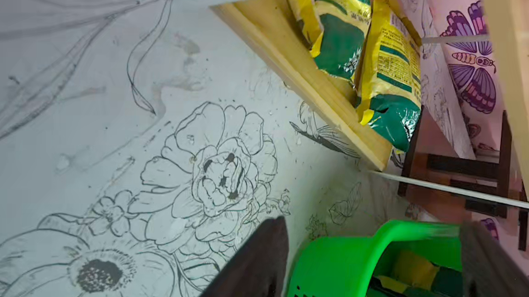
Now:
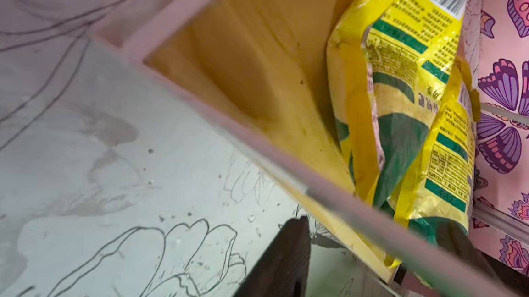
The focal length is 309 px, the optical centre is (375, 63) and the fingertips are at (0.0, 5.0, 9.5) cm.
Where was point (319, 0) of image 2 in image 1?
out of view
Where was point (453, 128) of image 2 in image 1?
[391, 40]
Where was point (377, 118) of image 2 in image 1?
[318, 15]
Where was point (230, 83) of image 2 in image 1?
[240, 5]
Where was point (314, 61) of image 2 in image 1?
out of view
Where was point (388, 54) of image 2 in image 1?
out of view
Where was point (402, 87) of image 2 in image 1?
[335, 4]
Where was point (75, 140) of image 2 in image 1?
[174, 50]
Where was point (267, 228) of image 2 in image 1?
[282, 122]
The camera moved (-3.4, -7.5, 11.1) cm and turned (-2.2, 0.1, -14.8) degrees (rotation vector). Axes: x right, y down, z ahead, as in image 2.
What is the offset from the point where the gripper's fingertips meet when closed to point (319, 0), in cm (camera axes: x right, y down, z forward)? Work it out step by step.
Same point in image 1: out of view, so can't triangulate
Depth ≈ 12.5 cm
Right of the camera ≈ -2.3 cm
Down from the camera ≈ -2.4 cm
Offset = (right, down, depth) − fingertips = (-2.3, -2.4, 12.5) − (0.0, 5.0, 9.5) = (-2.3, -7.4, 3.0) cm
Between the fingers? no
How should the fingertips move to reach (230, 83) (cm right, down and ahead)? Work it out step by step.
Same point in image 1: (240, 5)
Lens distortion: small
With the camera's turn undone = (240, 5) rotated by (2.2, -0.1, 14.8) degrees = (259, -40)
Disparity in y = -40 − 83 = -123 px
Pixels from centre = -40 − 63 = -103 px
Depth = (focal length × move down − pixels from centre × move ahead) / disparity = (309 × (-7.5) − (-103) × 11.1) / (-123) = (-2317.5 − (-1143.3)) / (-123) = -1174.2 / (-123) = 9.5 cm
Right of the camera = (x − centre x) × depth / focal length = (230 − 375) × 9.5 / 309 = -4.5 cm
Down from the camera = (y − centre y) × depth / focal length = (83 − 63) × 9.5 / 309 = 0.6 cm
Offset = (right, down, depth) − fingertips = (-4.5, 0.6, 9.5) − (0.0, 5.0, 9.5) = (-4.5, -4.4, 0.0) cm
Between the fingers? no
